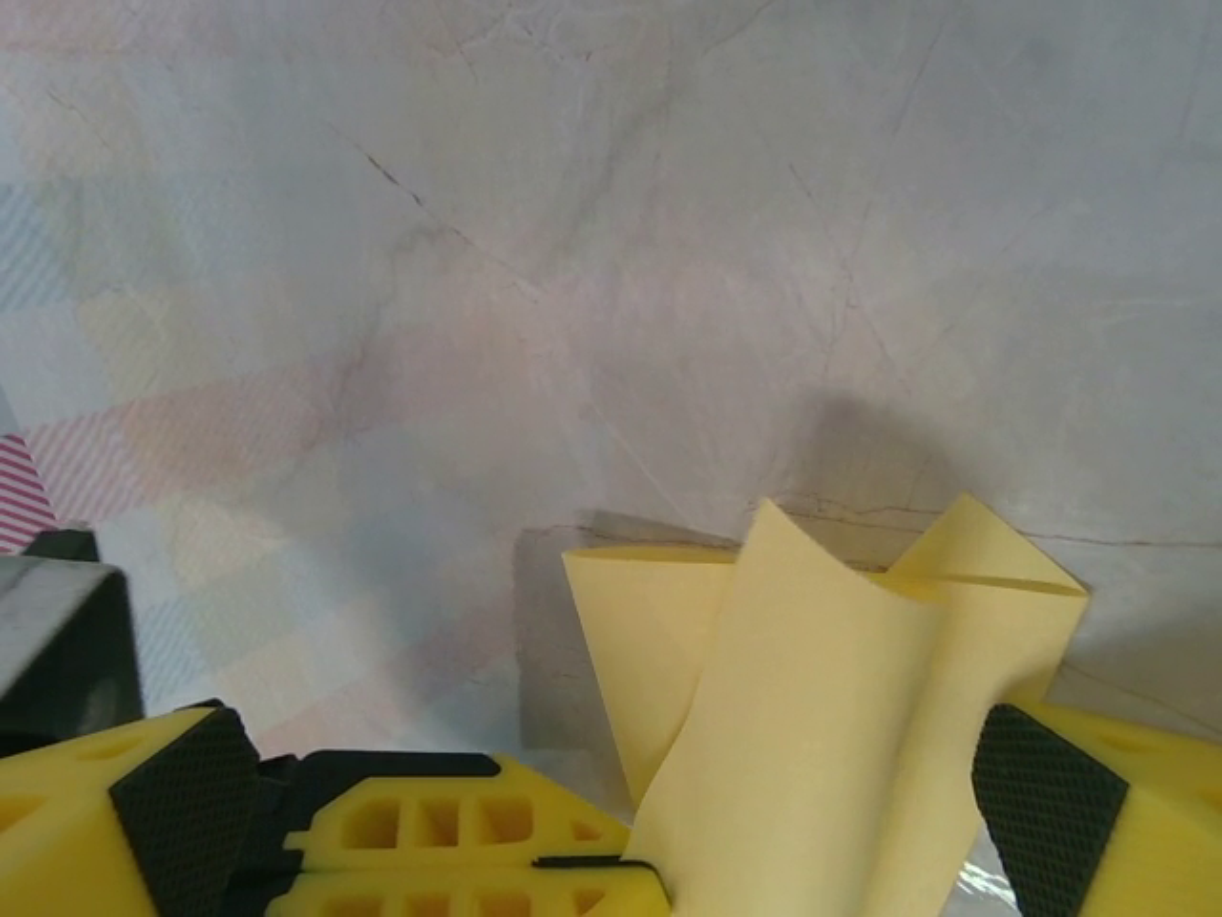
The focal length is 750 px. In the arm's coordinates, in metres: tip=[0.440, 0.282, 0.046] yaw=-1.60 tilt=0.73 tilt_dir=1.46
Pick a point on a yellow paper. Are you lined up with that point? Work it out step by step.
Yellow paper: pixel (646, 600)
Spot straight below the gripper: (718, 657)
Error right in the picture ≈ -0.017 m
Error up in the picture ≈ 0.000 m
Picture right, in the arm's axes = (cos(yaw), sin(yaw)) = (cos(-1.60), sin(-1.60)) = (-0.029, -1.000)
Picture up, in the arm's axes = (-sin(yaw), cos(yaw)) = (1.000, -0.029)
Move = error right × picture right + error up × picture up = -0.017 × (-0.029, -1.000) + 0.000 × (1.000, -0.029) = (0.000, 0.017) m
Goal = tip + move = (0.440, 0.282) + (0.000, 0.017) = (0.440, 0.299) m
Length of the move = √(0.000² + 0.017²) = 0.017 m
Lined up (within 0.02 m)? 0.017 < 0.02, so yes
